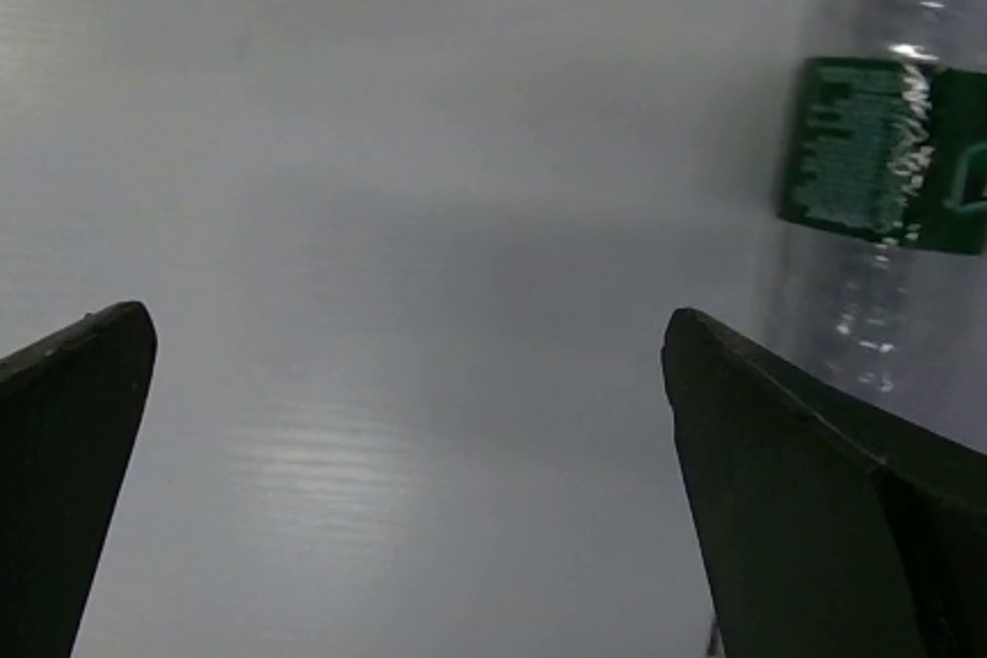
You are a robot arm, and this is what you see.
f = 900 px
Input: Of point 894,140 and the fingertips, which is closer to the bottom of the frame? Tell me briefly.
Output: The fingertips are closer to the bottom edge than point 894,140.
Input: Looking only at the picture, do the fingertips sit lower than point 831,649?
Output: No.
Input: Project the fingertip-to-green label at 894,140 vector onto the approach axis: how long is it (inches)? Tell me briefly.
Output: About 4.2 in.
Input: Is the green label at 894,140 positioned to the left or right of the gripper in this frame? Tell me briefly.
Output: Confirmed: right.
